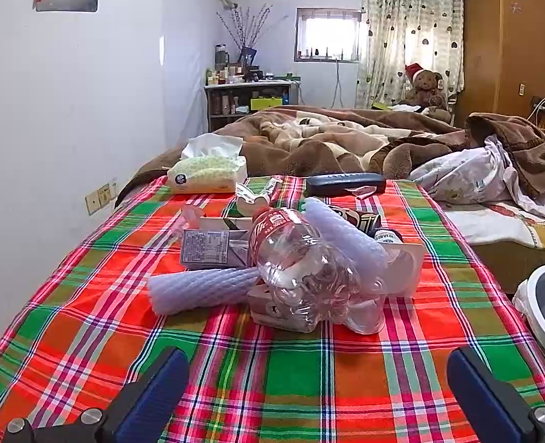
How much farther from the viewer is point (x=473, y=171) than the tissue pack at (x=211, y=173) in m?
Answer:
0.18
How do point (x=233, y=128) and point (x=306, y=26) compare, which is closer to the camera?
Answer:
point (x=233, y=128)
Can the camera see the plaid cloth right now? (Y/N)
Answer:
Y
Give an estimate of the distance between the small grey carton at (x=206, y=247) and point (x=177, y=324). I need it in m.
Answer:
0.08
